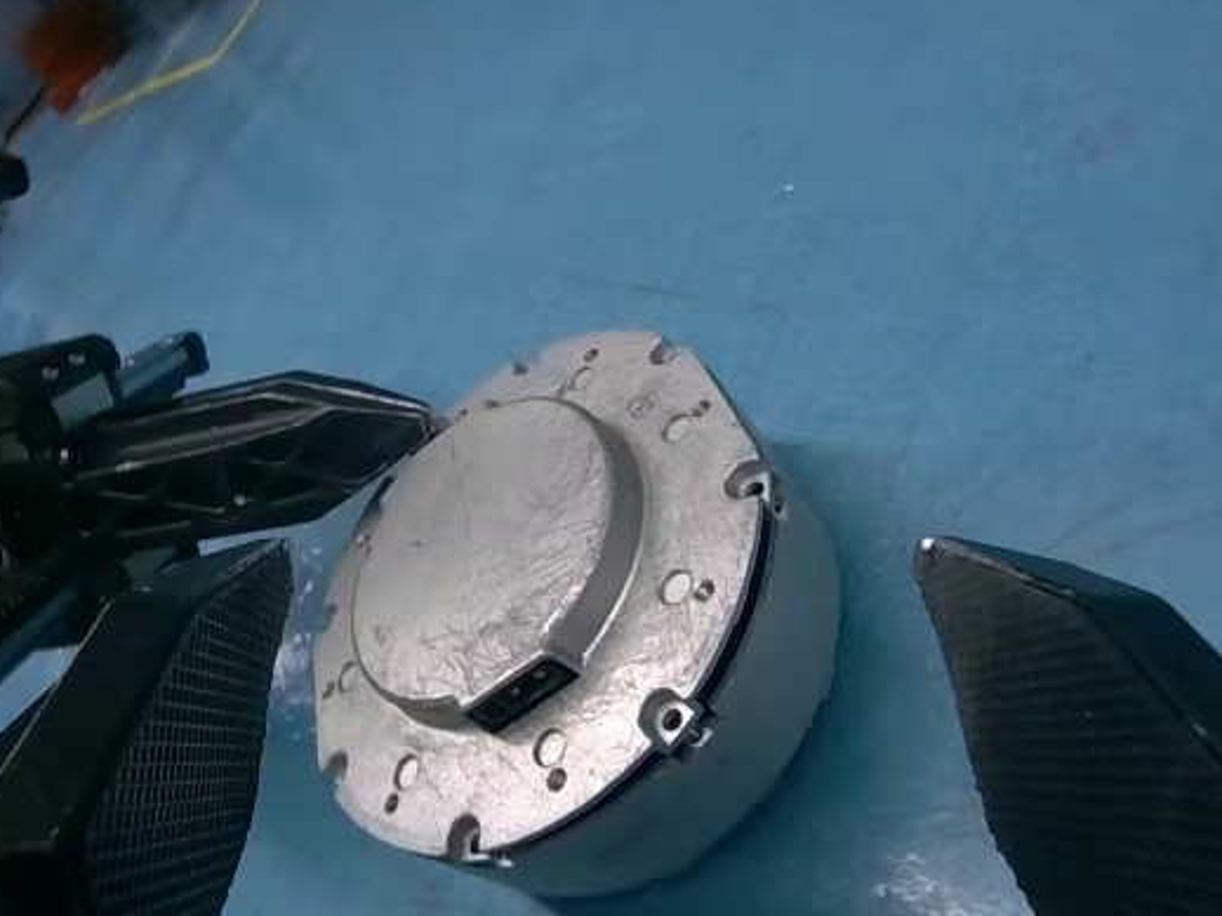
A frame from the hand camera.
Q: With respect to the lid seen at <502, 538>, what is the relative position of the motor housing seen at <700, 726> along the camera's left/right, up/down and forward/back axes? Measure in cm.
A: right 3, down 2 and back 2
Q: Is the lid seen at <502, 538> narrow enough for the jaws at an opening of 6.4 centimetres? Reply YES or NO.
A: NO.
